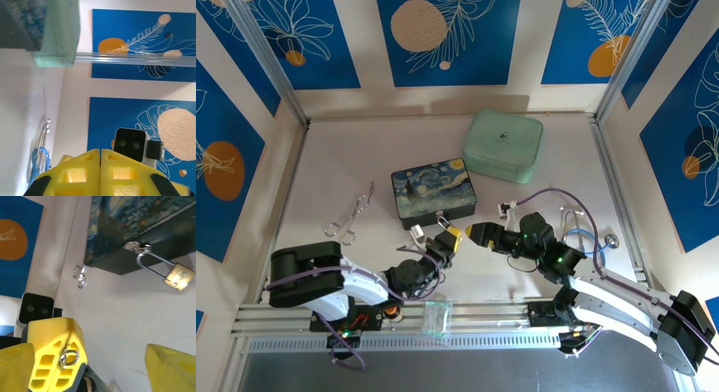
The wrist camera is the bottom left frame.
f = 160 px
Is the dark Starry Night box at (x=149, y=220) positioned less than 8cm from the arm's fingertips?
no
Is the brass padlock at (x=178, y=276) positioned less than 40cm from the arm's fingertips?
yes
